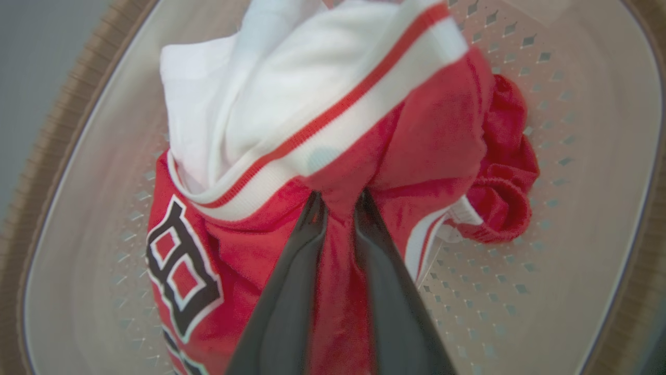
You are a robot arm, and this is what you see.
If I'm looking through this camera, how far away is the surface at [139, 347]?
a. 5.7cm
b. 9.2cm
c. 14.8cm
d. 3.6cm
c
